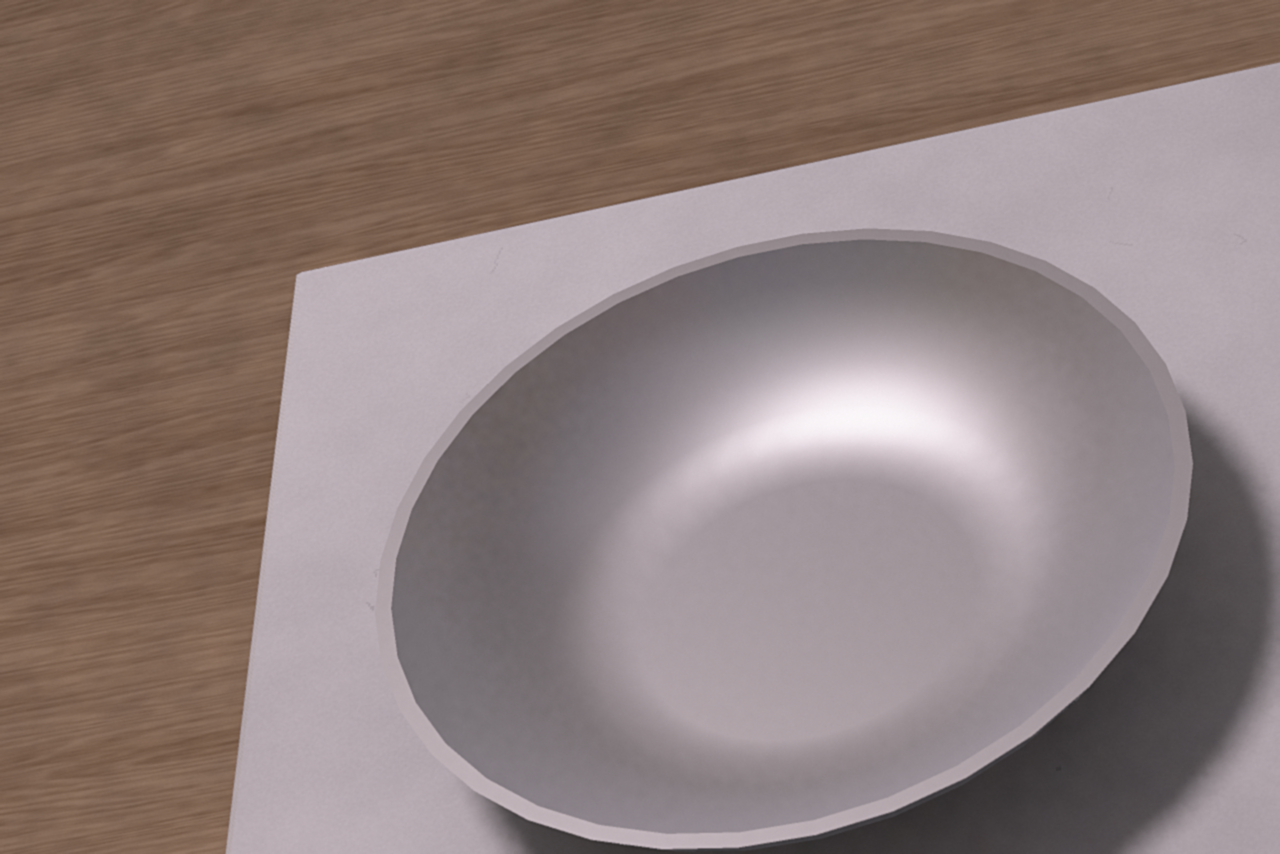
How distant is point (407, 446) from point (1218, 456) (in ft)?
0.532

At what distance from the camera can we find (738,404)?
2.069 ft

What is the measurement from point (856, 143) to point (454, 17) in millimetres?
368

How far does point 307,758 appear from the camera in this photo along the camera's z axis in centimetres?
61.0

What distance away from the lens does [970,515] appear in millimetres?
601

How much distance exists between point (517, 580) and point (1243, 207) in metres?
0.159

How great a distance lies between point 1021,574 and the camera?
1.927ft

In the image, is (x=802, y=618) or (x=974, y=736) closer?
(x=974, y=736)

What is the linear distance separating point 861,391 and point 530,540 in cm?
6.8

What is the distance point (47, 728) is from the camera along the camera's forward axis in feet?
6.472

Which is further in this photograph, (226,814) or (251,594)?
(251,594)

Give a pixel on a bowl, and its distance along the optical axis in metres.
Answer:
[784, 540], 0.609 metres

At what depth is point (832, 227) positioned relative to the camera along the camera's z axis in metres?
0.674

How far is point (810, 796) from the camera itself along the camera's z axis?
1.841 feet

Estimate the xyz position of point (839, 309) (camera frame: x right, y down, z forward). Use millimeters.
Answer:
(37, -22, 628)

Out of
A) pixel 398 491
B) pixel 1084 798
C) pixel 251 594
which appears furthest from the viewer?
pixel 251 594

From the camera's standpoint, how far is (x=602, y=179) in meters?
2.195

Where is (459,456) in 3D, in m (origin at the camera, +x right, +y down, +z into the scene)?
(-0.033, 0.005, 0.617)
